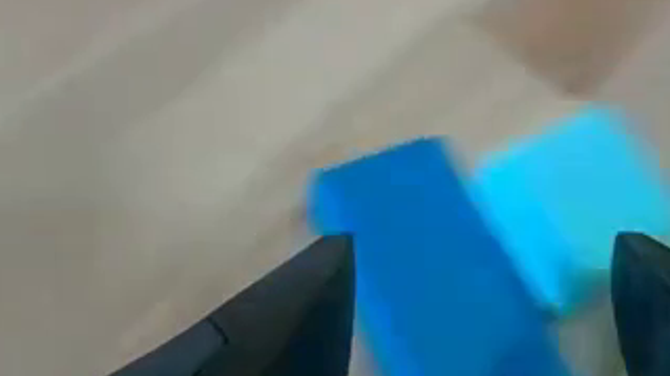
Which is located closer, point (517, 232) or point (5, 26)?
point (517, 232)

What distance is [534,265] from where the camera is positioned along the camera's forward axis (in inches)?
4.90

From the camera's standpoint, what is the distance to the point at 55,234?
0.151 metres

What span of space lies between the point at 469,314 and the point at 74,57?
113 millimetres

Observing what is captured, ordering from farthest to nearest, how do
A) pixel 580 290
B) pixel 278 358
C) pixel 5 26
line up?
pixel 5 26 > pixel 580 290 > pixel 278 358

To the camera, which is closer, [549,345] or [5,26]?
[549,345]

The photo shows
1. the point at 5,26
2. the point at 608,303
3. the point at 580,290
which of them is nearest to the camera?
the point at 580,290

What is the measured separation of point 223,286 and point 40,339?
35 millimetres

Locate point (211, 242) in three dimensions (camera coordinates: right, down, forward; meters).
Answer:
(-0.026, 0.011, 0.151)

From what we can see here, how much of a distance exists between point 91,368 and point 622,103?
0.138 metres

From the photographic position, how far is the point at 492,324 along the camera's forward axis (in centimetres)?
12.5

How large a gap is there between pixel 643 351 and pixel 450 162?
59 millimetres

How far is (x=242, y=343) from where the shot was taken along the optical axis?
0.071 m

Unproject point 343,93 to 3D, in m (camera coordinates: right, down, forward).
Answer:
(0.003, -0.024, 0.170)

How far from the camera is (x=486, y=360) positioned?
12.3cm

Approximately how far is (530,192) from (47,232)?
0.100 metres

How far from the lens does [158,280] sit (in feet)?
0.483

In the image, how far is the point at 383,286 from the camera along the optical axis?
129mm

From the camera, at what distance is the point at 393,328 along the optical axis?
126mm

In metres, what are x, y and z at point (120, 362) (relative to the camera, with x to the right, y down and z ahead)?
(-0.040, 0.033, 0.140)

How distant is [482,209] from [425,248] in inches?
0.55

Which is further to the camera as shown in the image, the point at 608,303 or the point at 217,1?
the point at 217,1

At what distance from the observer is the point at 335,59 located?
174 mm
